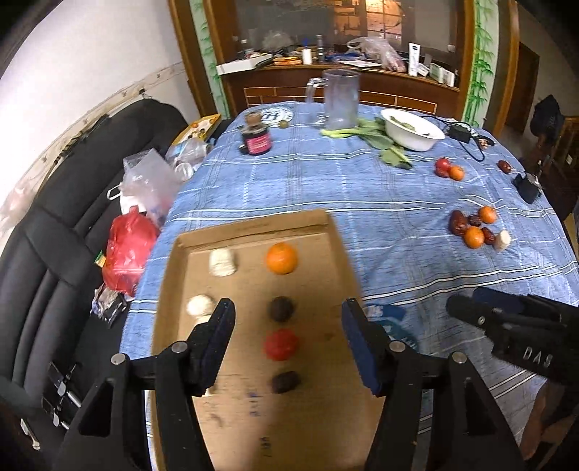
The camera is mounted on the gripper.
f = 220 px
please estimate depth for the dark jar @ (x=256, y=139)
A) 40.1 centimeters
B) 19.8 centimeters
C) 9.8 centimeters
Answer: A
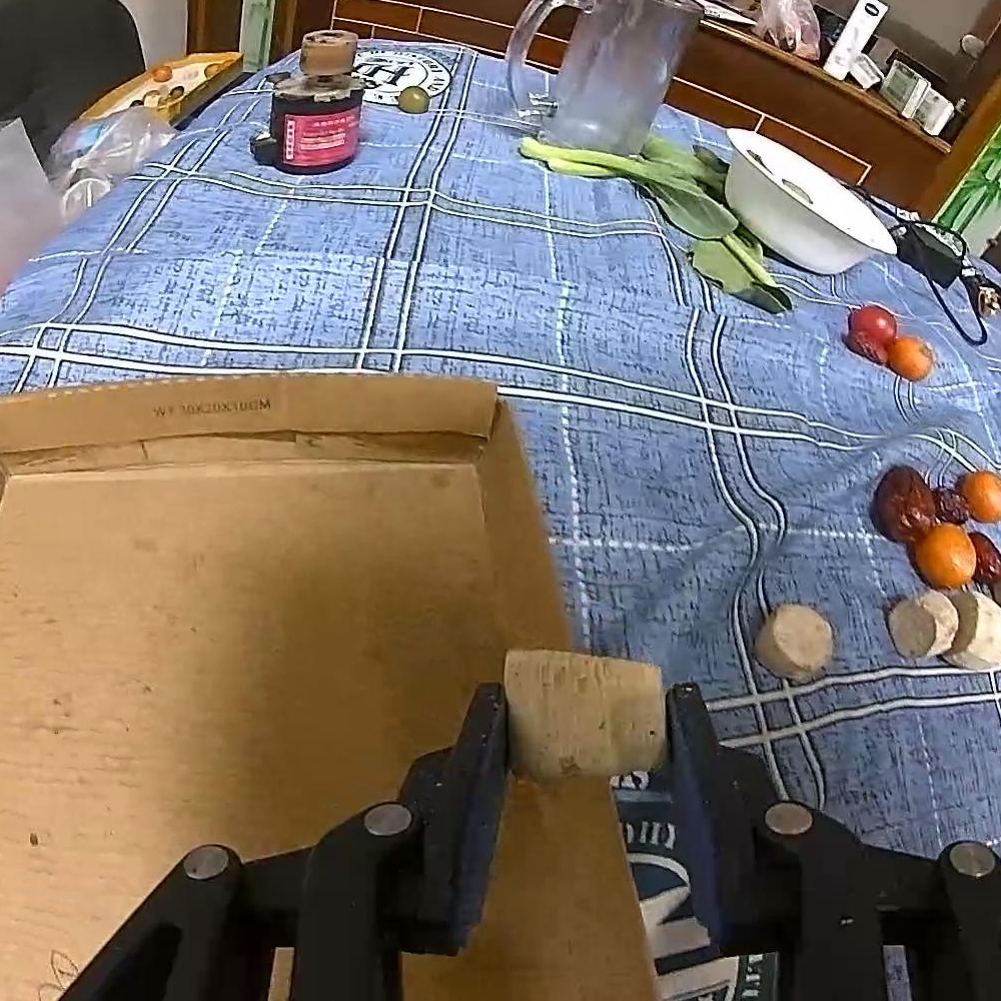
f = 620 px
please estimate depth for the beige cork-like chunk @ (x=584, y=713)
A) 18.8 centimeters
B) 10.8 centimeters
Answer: B
